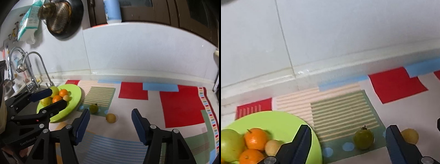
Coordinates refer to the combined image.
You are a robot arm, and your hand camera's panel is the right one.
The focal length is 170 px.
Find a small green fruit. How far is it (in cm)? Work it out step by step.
Location: (363, 138)
Endpoints: (355, 147), (372, 131)
Size in the image = √((372 - 355)² + (147 - 131)²) = 23 px
Physical size ≈ 3.1 cm
Depth = focal length · physical size / size in the image = 170 · 3.1 / 23 = 22.9 cm
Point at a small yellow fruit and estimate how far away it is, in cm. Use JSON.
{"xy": [410, 135], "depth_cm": 20.9}
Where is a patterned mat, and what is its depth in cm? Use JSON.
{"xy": [345, 110], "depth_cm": 29.4}
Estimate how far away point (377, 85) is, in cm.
33.5
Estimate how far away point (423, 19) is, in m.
0.345
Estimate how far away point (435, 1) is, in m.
0.327
